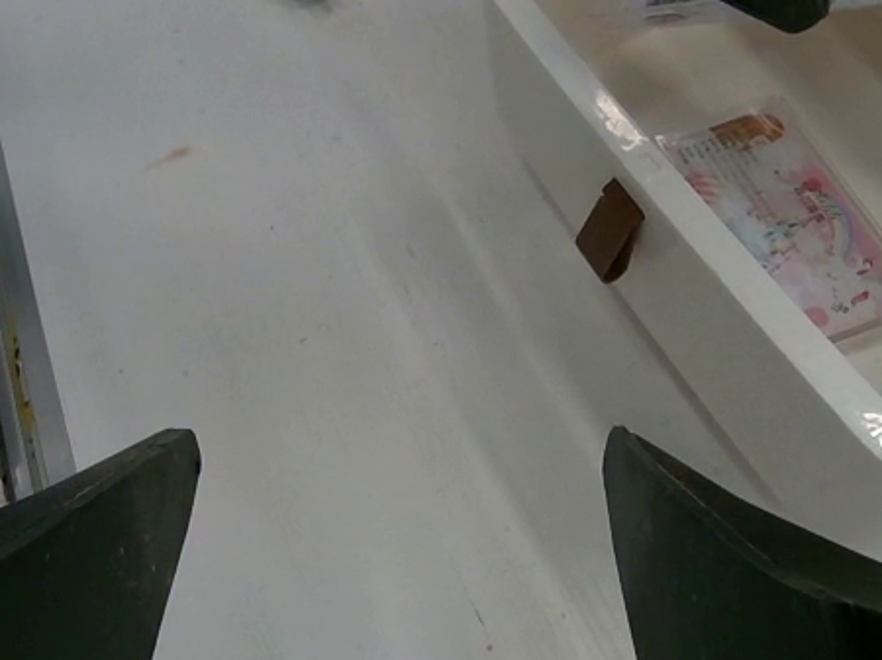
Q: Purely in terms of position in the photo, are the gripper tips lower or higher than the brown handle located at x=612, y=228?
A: Lower
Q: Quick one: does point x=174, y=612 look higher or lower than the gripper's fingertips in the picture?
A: Lower
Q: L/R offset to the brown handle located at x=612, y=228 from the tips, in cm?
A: 7.1 right
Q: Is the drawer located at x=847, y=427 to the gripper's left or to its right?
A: right
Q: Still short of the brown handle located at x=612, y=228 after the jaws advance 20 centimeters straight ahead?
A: No
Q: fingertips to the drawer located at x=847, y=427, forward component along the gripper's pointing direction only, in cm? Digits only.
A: 3.8
